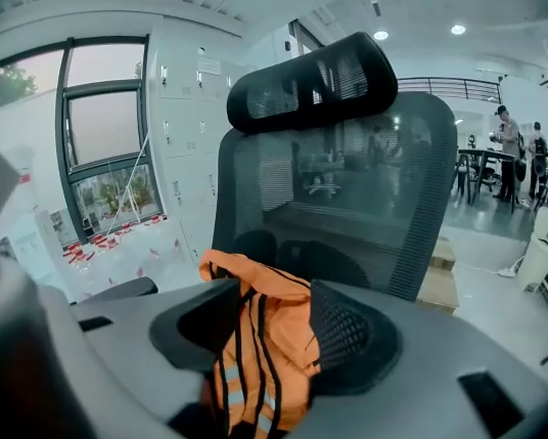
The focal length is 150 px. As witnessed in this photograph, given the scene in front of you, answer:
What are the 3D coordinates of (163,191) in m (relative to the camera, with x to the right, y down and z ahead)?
(-0.964, -0.225, 1.167)

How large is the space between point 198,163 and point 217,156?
0.17 meters

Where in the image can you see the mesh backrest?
(359,183)

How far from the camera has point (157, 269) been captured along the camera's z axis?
1.19m

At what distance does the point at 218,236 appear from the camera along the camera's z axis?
389 mm

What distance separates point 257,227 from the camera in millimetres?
331

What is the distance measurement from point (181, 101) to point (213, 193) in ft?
2.53

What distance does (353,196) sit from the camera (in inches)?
9.10

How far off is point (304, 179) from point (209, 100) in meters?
1.29

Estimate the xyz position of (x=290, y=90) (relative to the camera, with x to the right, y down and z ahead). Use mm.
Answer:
(32, -248, 242)

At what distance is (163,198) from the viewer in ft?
4.14

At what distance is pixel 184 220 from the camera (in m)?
1.12

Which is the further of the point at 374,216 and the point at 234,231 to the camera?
the point at 234,231

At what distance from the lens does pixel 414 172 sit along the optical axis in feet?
0.57

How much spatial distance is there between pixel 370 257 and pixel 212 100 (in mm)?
1466

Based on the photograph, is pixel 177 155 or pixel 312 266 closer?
pixel 312 266

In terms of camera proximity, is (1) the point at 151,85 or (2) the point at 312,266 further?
(1) the point at 151,85

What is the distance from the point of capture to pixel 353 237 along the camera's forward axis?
0.23 metres
